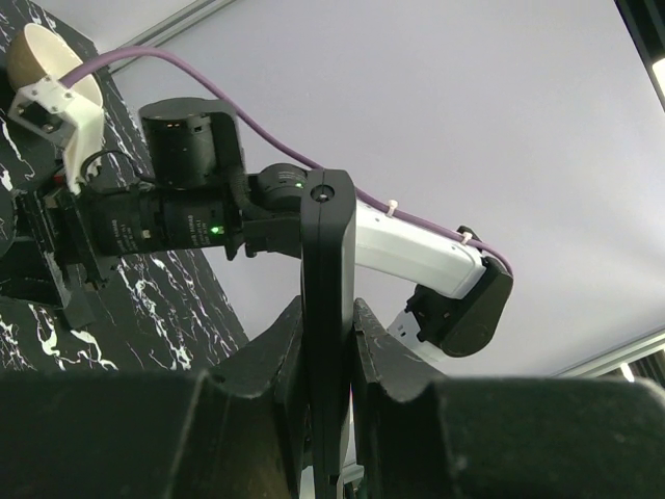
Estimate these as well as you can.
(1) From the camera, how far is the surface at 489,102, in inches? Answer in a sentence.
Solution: Along the camera's viewing axis, the surface at 489,102 is 31.8 in out.
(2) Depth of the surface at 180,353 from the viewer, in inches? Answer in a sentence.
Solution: The camera is separated from the surface at 180,353 by 22.5 in.
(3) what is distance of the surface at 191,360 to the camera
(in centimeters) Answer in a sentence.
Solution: The z-distance from the camera to the surface at 191,360 is 59.1 cm.
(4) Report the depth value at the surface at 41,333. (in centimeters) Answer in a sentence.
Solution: The surface at 41,333 appears at a camera distance of 37.6 cm.
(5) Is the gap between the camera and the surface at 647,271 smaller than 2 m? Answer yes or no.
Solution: Yes.
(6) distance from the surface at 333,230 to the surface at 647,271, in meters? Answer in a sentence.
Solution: A straight line from the surface at 333,230 to the surface at 647,271 would be 0.978 m long.
